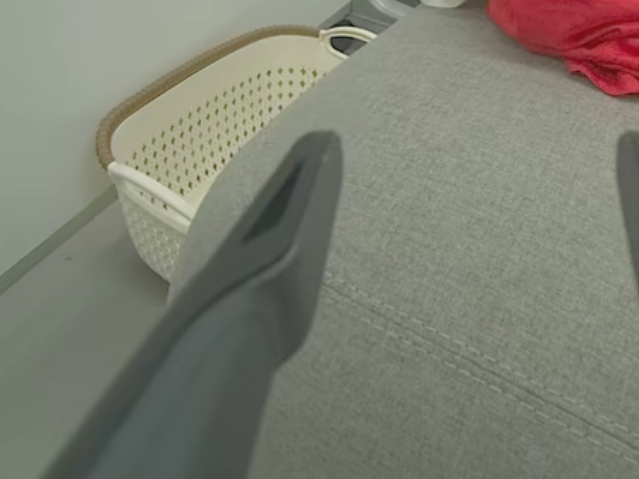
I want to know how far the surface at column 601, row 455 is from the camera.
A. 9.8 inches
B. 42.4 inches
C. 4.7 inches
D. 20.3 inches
A
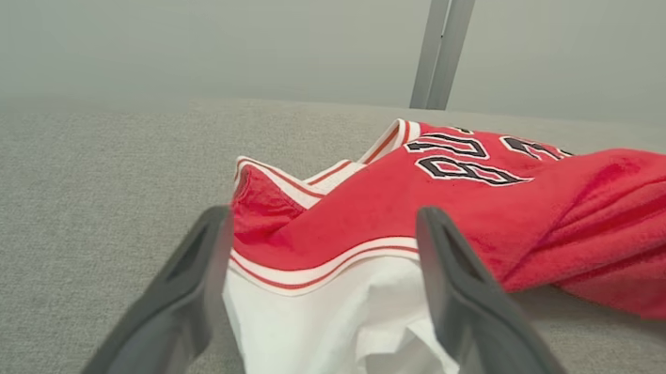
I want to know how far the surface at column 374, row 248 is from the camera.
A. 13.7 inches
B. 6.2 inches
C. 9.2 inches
C
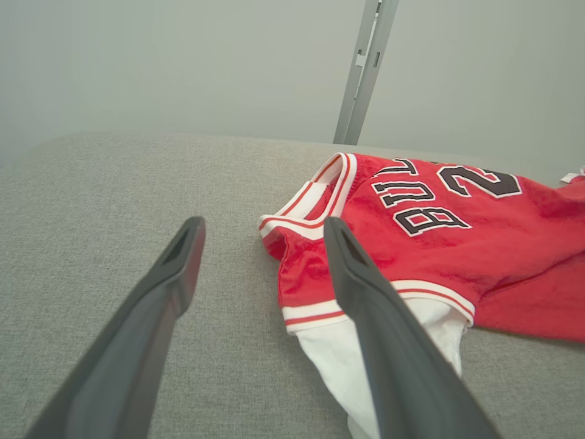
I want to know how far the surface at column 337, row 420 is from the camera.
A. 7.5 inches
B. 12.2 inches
A
